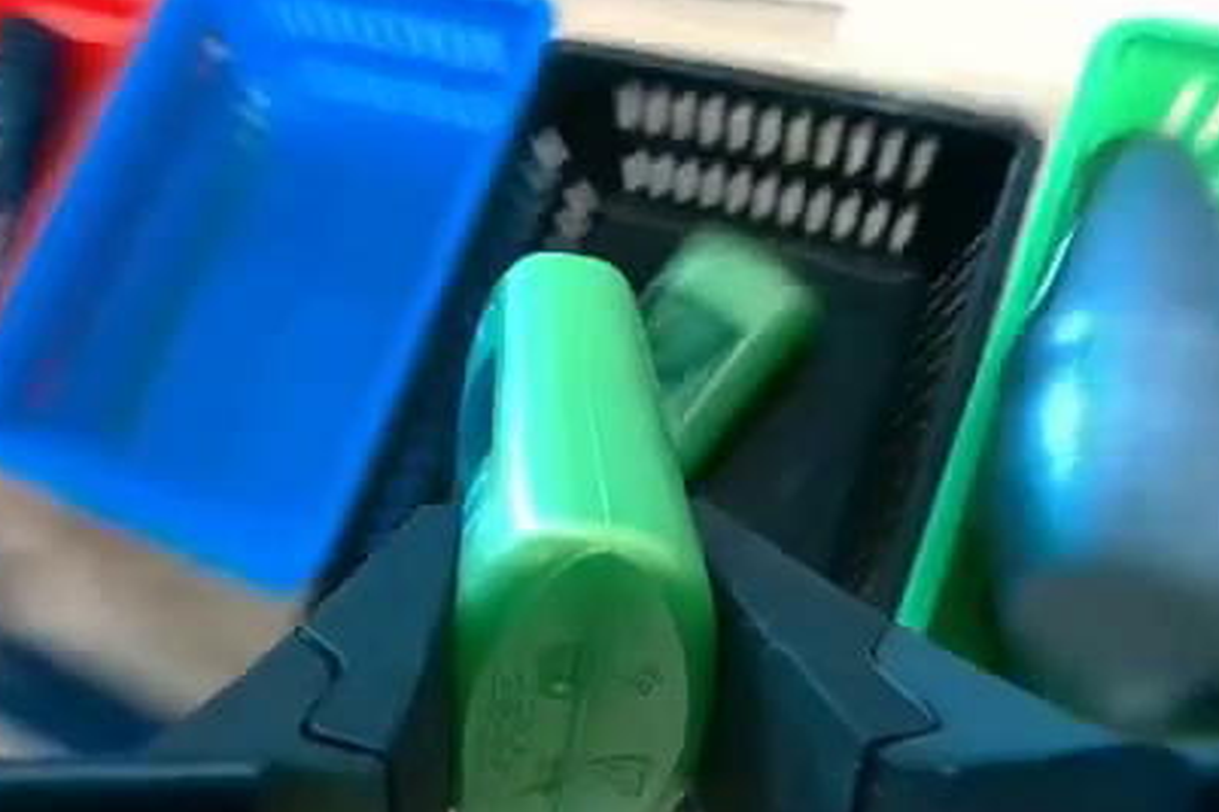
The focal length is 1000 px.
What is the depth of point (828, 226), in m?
0.257
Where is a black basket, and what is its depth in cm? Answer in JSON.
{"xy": [667, 147], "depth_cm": 25.8}
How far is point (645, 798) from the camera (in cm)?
8.8
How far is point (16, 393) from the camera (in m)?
0.262
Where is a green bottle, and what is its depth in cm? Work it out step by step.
Pixel: (588, 637)
Edges: (460, 559), (700, 559)
Span in pixels = 700 - 460 = 240 px
Real span ~ 2.0 cm
Depth = focal length * real span / span in pixels = 1000 * 2.0 / 240 = 8.3 cm
